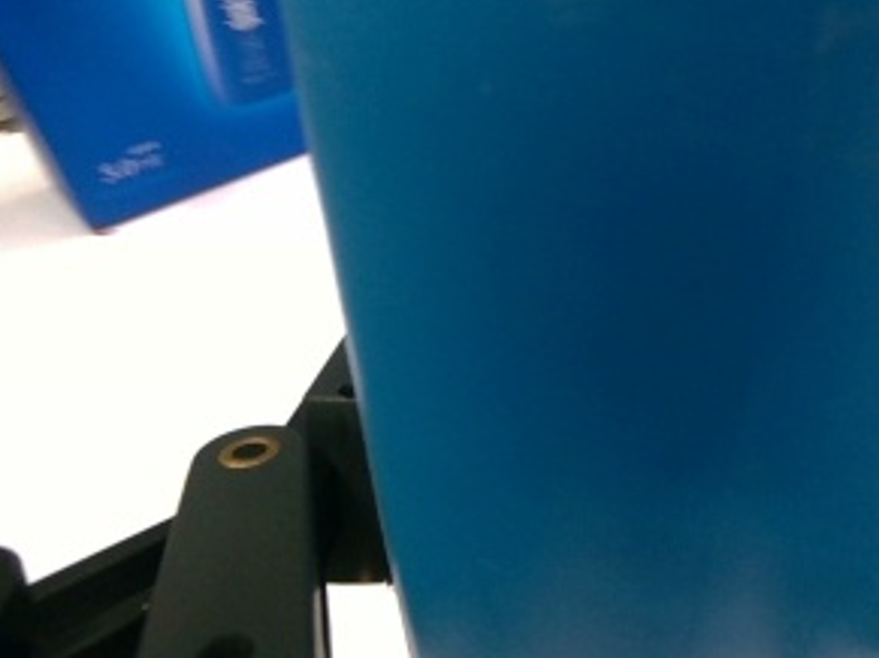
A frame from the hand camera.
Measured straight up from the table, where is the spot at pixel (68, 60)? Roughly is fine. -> 0.10 m
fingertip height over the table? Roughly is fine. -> 0.12 m
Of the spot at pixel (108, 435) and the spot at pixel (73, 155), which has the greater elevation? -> the spot at pixel (73, 155)
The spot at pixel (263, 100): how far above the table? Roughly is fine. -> 0.05 m
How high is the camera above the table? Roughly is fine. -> 0.19 m
